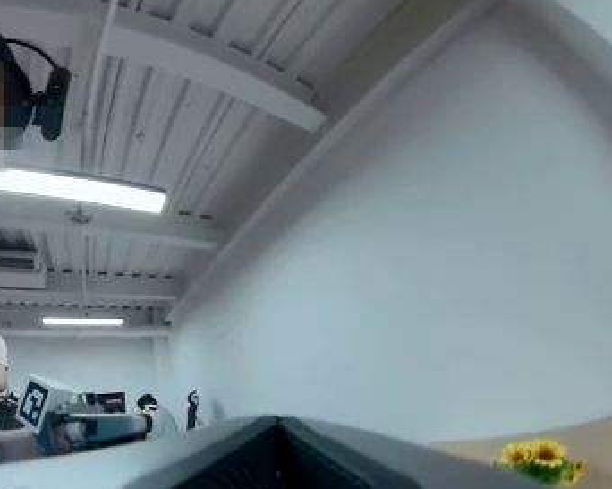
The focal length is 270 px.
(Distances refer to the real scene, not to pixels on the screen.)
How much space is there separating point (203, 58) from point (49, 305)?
486.6 centimetres

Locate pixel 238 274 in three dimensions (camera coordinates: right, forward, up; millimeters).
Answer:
(-642, 2525, -283)

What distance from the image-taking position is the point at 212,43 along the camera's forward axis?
1303mm

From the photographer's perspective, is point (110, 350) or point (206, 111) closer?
point (206, 111)

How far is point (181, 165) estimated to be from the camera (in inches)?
82.41

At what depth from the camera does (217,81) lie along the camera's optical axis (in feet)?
4.317

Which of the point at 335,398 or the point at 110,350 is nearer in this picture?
the point at 335,398

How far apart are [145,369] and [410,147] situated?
17.196 ft

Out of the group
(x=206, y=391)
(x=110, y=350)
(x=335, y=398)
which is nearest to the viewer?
(x=335, y=398)

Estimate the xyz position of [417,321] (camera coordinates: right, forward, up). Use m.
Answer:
(0.548, 1.237, -0.357)

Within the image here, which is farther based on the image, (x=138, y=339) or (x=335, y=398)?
(x=138, y=339)

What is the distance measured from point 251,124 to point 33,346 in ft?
16.645

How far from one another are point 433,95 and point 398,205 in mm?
611

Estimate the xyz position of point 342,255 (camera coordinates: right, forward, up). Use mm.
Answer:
(222, 1639, -62)

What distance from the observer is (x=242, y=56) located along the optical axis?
1.438m

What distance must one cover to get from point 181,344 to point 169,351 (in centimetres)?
72.2

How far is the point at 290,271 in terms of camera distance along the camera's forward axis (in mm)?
1966

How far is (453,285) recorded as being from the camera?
1.142 metres

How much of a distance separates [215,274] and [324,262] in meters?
1.655

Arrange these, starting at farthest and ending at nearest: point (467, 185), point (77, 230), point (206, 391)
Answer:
point (206, 391) > point (77, 230) > point (467, 185)

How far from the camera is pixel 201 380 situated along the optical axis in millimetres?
2978

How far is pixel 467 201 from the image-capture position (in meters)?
1.146

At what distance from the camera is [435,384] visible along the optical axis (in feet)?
3.623
